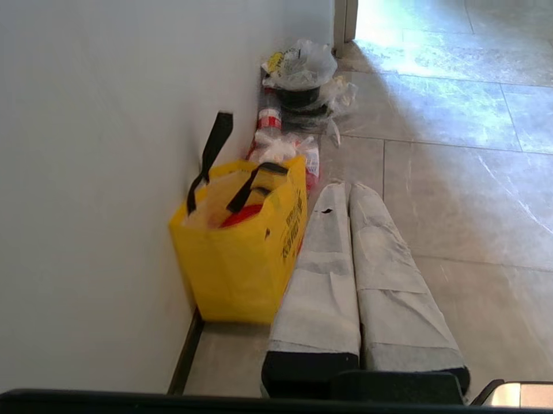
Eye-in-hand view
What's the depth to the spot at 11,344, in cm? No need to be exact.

35 cm

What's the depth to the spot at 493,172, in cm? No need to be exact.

101 cm

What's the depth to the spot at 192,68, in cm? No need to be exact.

65 cm

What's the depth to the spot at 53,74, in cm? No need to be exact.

36 cm

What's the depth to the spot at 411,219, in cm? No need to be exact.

93 cm

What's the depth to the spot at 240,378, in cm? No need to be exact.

71 cm

